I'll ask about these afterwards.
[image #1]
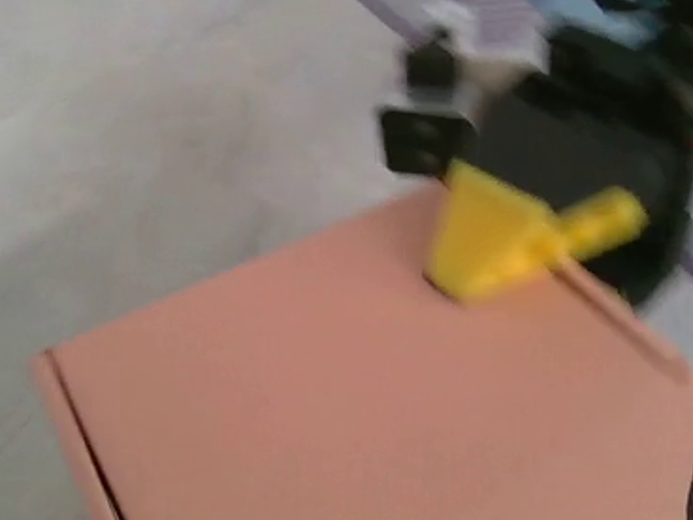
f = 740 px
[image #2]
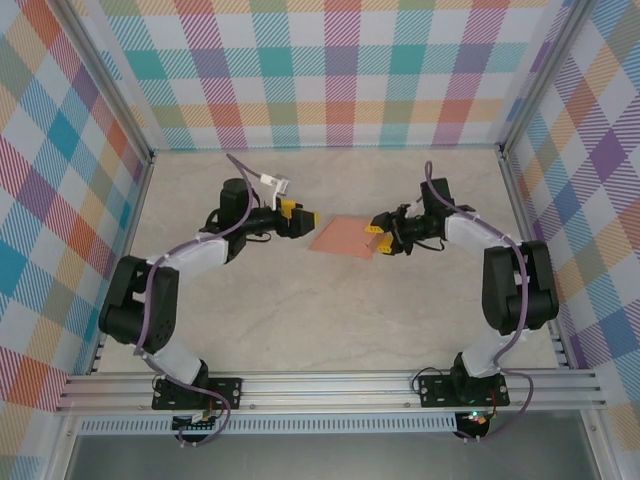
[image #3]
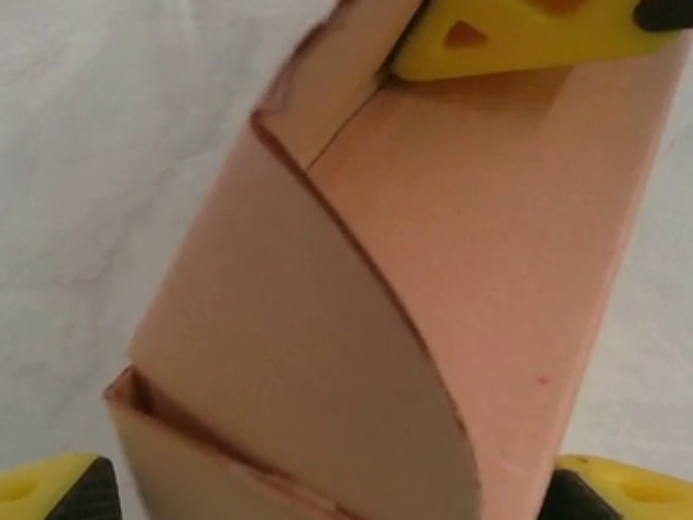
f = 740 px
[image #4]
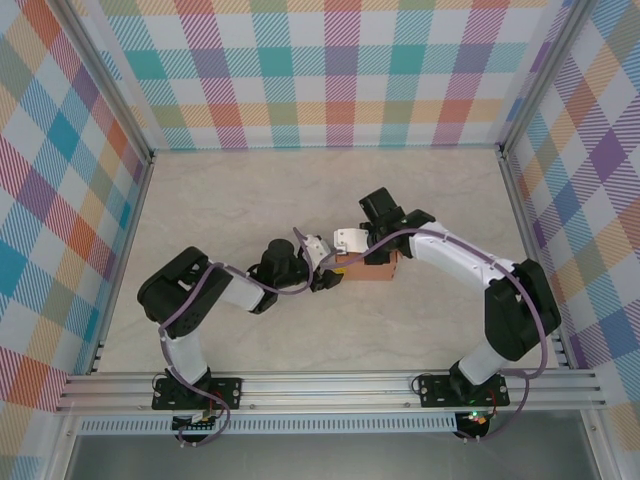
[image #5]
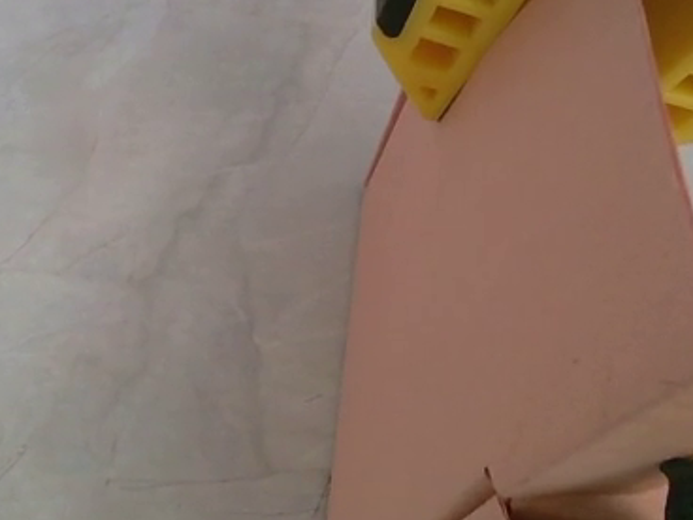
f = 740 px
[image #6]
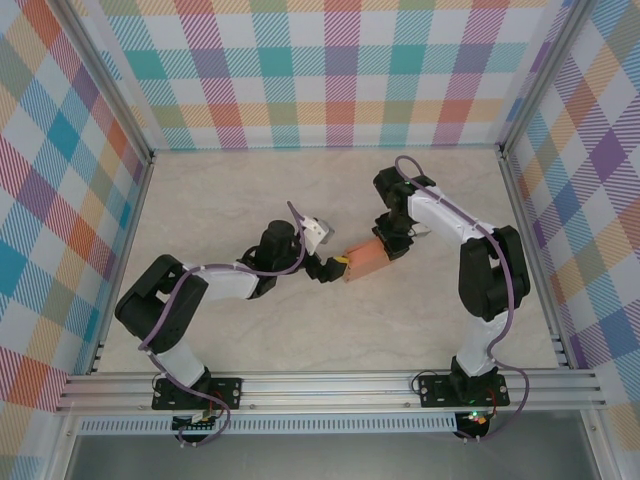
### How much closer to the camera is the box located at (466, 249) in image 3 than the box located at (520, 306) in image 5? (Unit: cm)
3 cm

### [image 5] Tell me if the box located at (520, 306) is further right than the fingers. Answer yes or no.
yes

